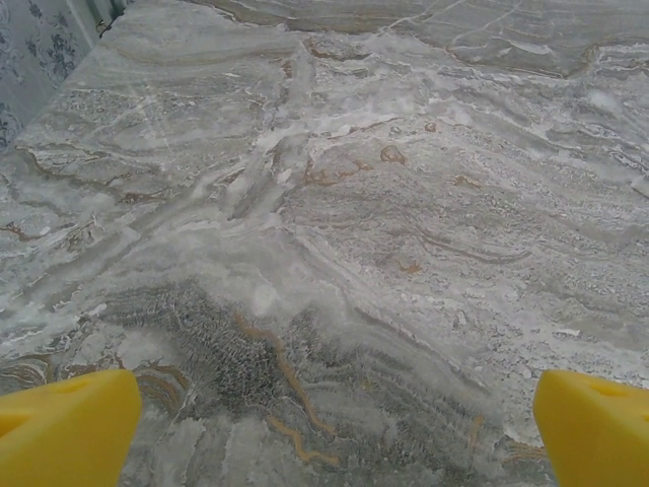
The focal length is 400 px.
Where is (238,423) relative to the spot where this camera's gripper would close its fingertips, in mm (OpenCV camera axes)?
(-34, 30, 50)

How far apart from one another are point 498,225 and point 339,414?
0.376 feet

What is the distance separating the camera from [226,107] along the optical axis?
25.8 centimetres

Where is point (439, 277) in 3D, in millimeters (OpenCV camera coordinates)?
(48, 15, 175)

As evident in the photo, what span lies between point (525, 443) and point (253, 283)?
0.121 meters

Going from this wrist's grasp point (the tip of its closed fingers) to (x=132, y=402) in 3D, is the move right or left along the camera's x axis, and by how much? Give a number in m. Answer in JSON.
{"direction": "left", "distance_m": 0.047}

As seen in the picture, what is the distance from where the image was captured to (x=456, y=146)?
0.225 meters

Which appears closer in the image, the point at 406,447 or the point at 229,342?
the point at 406,447

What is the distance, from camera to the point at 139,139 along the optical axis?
243 mm

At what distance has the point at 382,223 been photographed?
19.4cm

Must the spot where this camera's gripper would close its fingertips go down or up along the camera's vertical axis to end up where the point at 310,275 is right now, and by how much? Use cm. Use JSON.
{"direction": "up", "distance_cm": 2.1}

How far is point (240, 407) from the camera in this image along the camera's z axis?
0.146 metres

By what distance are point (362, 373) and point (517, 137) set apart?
0.541 ft

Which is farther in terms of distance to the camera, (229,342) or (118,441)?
(229,342)

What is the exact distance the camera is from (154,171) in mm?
224

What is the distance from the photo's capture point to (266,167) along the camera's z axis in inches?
8.75

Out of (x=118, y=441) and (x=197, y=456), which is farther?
(x=197, y=456)

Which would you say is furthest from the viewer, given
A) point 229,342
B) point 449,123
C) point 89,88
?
point 89,88

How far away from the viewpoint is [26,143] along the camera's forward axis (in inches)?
9.71

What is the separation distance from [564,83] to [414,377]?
8.81 inches

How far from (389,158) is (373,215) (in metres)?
0.043

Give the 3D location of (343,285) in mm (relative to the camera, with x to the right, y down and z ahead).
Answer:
(6, 18, 175)

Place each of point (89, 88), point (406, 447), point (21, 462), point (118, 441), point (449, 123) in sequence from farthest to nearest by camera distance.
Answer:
point (89, 88)
point (449, 123)
point (406, 447)
point (118, 441)
point (21, 462)

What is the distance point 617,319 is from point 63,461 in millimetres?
187

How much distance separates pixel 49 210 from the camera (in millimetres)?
211

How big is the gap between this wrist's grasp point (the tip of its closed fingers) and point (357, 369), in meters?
0.062

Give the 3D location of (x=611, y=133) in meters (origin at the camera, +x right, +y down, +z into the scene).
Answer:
(0.162, -0.064, 0.226)
